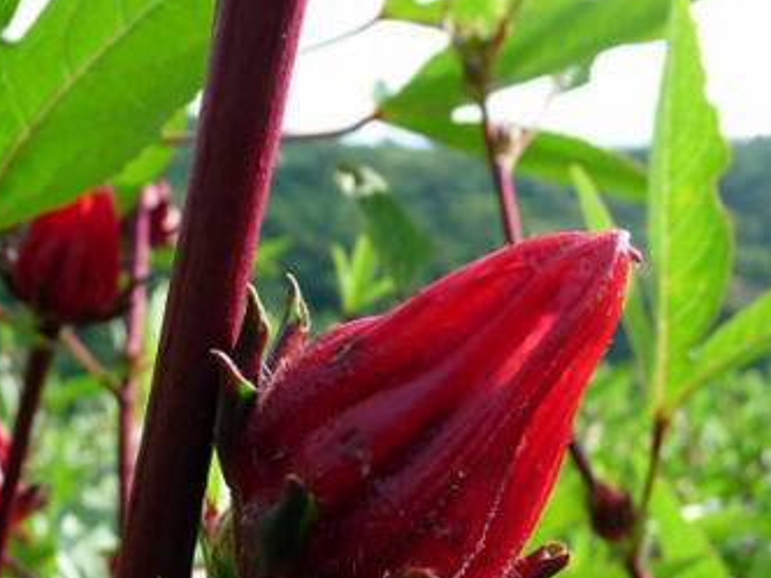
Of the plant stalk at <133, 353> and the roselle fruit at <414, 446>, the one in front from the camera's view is the roselle fruit.
